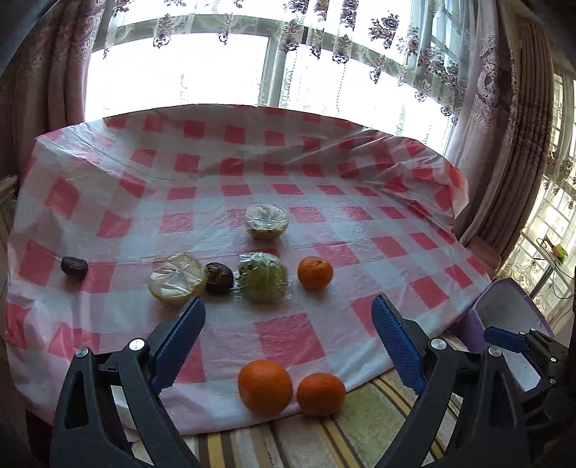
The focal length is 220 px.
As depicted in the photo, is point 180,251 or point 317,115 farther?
point 317,115

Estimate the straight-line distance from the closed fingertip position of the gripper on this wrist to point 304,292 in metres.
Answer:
0.13

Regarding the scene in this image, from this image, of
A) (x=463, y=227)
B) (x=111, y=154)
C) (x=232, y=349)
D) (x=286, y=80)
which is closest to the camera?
(x=232, y=349)

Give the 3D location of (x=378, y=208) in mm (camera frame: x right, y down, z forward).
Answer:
(210, -71, 488)

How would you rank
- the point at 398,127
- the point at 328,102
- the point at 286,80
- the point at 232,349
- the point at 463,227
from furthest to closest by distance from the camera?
the point at 463,227, the point at 398,127, the point at 328,102, the point at 286,80, the point at 232,349

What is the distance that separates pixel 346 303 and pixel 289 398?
0.14 metres

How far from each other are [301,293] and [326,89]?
0.70 metres

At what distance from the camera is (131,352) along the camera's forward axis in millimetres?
57

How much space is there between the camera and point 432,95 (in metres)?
0.76

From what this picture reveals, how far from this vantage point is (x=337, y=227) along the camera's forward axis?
38.3cm

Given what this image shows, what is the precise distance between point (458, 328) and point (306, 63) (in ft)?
2.65

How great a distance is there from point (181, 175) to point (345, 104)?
61.1 centimetres

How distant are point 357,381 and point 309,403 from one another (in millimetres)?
63

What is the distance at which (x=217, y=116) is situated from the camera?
1.663 feet

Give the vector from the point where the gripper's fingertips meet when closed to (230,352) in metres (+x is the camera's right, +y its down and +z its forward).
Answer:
(-0.054, 0.069, 0.049)

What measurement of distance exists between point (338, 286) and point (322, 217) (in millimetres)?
166

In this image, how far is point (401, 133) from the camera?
0.80 metres

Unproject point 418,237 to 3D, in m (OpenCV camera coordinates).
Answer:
(0.270, -0.003, 0.408)

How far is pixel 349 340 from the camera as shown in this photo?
0.679 ft

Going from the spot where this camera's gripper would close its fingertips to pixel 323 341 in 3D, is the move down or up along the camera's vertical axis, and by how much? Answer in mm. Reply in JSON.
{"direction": "down", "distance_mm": 67}

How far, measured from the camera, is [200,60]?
45.9 cm

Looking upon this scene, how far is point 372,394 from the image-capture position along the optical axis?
15.2 cm

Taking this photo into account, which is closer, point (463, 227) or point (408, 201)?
point (408, 201)

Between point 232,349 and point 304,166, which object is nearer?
point 232,349

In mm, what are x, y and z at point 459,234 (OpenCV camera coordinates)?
(997, -26, 1021)

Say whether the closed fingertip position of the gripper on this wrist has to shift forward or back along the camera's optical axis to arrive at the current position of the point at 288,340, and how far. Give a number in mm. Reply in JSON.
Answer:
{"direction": "forward", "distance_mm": 69}

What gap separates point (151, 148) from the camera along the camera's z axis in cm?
42.6
